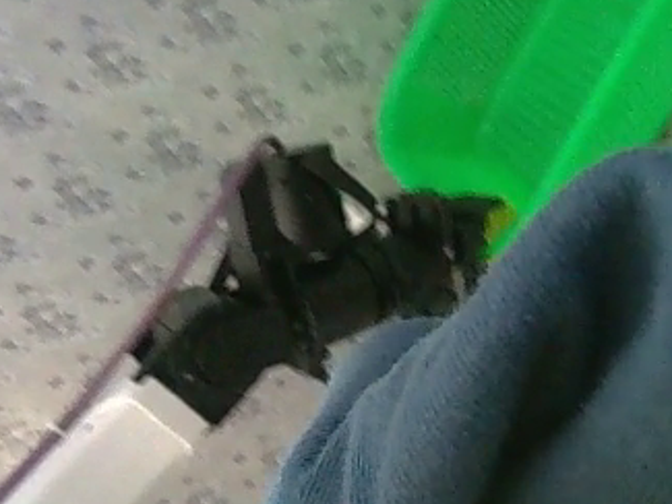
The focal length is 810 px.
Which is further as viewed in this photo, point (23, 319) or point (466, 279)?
point (23, 319)

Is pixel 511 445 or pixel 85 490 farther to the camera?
pixel 85 490

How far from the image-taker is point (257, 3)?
0.702 metres

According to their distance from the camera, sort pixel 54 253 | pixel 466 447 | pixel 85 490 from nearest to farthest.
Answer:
1. pixel 466 447
2. pixel 85 490
3. pixel 54 253

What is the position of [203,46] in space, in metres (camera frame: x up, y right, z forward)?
(0.175, -0.112, 0.696)

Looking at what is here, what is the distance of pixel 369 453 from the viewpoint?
0.075m

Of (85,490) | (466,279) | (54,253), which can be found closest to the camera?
(85,490)

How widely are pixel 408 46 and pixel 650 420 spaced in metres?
0.670

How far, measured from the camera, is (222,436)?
806 millimetres

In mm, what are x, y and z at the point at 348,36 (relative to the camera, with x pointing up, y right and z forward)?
(197, 12, 740)

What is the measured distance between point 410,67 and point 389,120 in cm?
5.0

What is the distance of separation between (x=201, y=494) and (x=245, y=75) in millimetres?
418

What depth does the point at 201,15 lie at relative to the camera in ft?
2.259

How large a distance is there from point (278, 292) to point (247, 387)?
0.189 ft

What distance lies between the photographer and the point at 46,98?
0.664m

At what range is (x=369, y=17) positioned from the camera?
74.2cm

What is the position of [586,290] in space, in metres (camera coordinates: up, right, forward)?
(-0.004, 0.024, 0.075)

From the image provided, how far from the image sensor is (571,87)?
0.688 m

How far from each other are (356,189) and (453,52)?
0.878 feet

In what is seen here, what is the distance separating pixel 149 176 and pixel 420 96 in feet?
0.813

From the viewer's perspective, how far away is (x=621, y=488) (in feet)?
0.230

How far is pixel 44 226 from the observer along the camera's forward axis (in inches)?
27.23

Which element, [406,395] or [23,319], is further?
[23,319]
